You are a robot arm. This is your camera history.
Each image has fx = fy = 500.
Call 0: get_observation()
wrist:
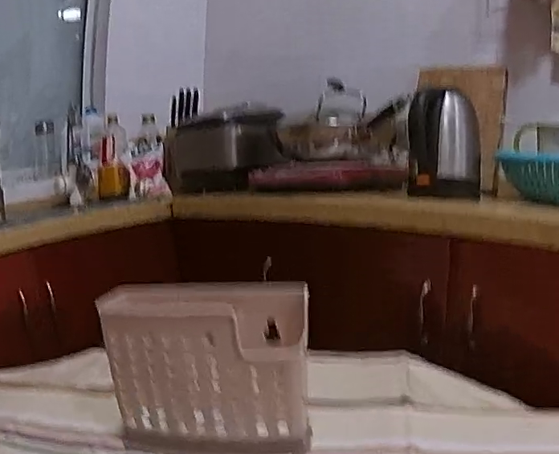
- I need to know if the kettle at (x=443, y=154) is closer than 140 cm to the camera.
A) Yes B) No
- A)
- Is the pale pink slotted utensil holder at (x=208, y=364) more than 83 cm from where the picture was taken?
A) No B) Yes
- A)
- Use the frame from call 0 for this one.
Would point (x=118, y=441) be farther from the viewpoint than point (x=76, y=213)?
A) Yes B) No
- B)
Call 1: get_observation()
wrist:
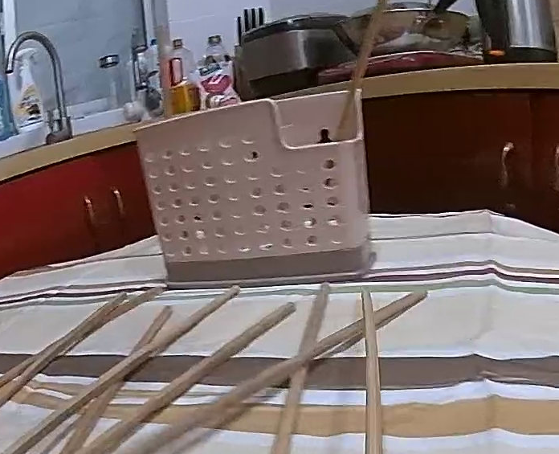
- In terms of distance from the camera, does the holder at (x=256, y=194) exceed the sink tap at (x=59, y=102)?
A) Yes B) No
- B)
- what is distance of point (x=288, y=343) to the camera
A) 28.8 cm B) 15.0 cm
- A)
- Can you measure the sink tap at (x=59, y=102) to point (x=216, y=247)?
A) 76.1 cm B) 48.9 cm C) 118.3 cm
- C)
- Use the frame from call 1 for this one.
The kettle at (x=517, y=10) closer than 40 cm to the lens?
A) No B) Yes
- A)
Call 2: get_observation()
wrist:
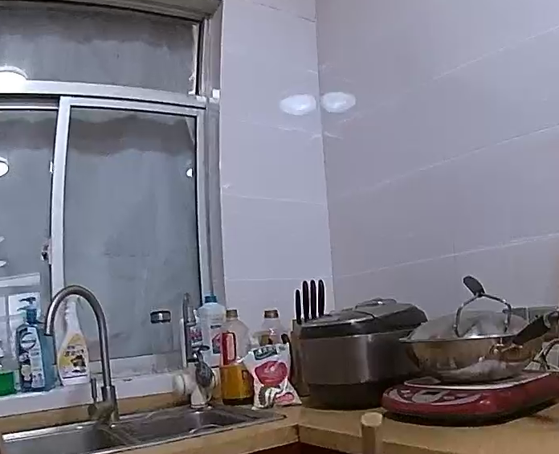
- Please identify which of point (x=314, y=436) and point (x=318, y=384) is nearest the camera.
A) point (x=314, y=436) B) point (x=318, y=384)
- A)
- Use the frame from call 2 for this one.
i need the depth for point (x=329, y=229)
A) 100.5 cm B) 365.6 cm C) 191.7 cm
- C)
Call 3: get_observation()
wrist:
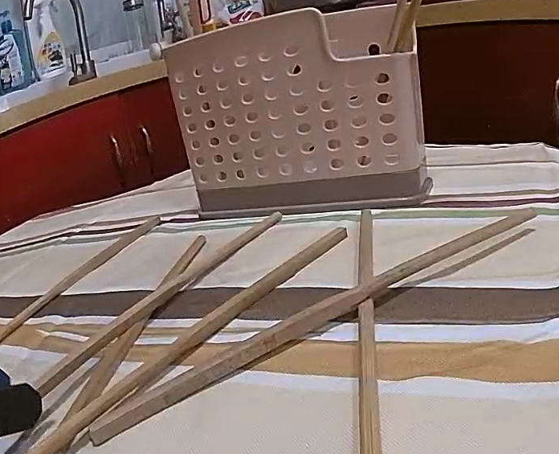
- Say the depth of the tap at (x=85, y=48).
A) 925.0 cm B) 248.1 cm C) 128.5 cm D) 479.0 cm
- C)
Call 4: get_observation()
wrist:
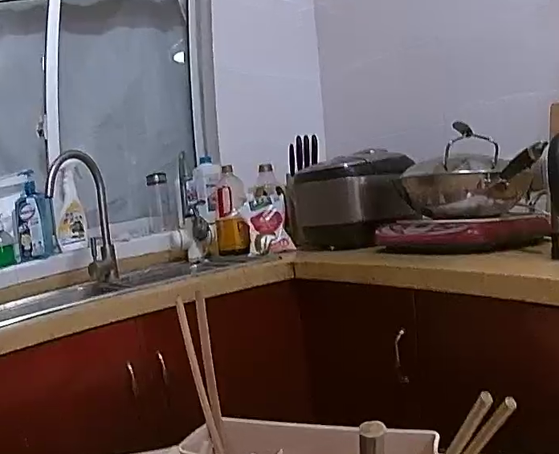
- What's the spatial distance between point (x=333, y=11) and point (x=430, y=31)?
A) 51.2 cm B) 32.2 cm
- A)
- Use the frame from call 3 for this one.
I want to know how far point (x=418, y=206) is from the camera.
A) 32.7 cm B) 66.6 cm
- A)
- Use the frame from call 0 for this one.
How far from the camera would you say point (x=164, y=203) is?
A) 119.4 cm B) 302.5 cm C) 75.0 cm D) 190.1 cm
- A)
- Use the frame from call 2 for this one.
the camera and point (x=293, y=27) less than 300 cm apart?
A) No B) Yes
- B)
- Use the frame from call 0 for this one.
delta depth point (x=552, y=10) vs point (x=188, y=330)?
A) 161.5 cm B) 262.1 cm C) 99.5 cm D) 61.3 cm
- D)
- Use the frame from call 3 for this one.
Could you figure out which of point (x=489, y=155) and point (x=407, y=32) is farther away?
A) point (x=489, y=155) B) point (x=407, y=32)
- A)
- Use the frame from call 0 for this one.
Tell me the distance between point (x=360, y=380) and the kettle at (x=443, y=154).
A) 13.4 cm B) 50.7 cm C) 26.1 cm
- B)
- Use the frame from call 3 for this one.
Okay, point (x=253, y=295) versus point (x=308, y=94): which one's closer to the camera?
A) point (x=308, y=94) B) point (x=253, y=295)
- B)
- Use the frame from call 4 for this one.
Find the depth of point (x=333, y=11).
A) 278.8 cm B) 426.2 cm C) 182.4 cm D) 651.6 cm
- C)
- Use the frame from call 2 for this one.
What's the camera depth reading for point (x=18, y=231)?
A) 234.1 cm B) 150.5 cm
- B)
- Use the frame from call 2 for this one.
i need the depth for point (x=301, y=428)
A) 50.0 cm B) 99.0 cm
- B)
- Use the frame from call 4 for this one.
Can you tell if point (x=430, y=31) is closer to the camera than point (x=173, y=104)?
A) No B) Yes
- B)
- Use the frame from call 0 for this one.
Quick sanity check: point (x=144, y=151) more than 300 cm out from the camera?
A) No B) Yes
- A)
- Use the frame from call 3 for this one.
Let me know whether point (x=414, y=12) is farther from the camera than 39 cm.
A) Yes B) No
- B)
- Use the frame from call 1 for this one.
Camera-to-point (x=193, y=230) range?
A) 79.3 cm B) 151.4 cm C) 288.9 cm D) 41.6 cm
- D)
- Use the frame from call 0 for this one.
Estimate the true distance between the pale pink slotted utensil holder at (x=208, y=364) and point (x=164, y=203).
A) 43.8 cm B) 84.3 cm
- B)
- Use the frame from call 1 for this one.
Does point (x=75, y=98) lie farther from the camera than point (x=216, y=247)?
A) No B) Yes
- B)
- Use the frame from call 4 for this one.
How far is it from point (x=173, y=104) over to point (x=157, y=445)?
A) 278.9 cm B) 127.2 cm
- B)
